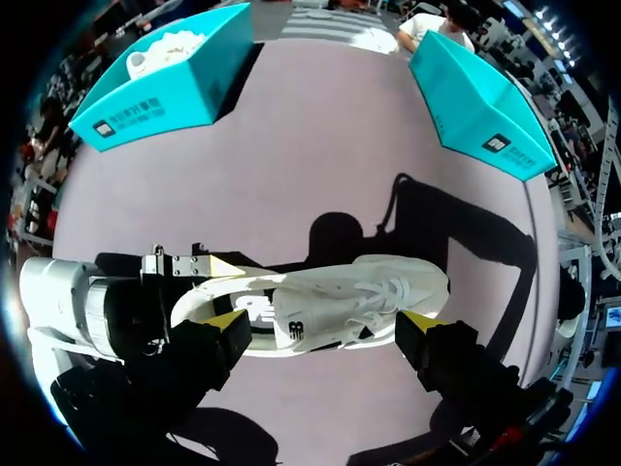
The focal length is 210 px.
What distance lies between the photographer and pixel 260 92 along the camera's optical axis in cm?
28.5

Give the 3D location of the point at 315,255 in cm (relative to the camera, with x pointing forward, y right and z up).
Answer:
(25.0, -1.0, -2.1)

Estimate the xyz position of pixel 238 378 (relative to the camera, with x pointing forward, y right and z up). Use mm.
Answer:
(207, -114, -185)

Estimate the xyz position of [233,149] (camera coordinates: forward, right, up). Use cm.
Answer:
(26.0, -13.4, 13.3)

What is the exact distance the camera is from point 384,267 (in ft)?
0.623

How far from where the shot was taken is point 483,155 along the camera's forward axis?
308mm

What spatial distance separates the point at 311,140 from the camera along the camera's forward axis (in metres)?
0.278

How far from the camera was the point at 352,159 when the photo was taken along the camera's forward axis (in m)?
0.281

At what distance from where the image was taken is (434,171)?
0.300 metres

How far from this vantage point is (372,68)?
0.337 meters

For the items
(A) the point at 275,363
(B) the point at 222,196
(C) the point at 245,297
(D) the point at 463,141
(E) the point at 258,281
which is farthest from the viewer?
(D) the point at 463,141

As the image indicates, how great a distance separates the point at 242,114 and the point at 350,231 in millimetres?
260

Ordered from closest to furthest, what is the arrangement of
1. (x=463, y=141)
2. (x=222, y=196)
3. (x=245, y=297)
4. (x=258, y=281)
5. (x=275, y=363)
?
1. (x=258, y=281)
2. (x=245, y=297)
3. (x=275, y=363)
4. (x=222, y=196)
5. (x=463, y=141)

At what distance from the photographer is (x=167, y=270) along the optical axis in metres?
0.155

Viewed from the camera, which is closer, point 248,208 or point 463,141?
point 248,208

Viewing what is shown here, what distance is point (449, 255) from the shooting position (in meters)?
0.277

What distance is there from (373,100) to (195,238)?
1.234ft

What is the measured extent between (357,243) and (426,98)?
37.2 cm

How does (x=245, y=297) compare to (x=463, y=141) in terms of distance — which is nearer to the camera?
(x=245, y=297)

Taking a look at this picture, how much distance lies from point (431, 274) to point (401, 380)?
17.1cm

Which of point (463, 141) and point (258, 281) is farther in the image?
point (463, 141)

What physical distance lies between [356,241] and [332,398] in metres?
0.222

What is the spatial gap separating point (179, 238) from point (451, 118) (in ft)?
1.587
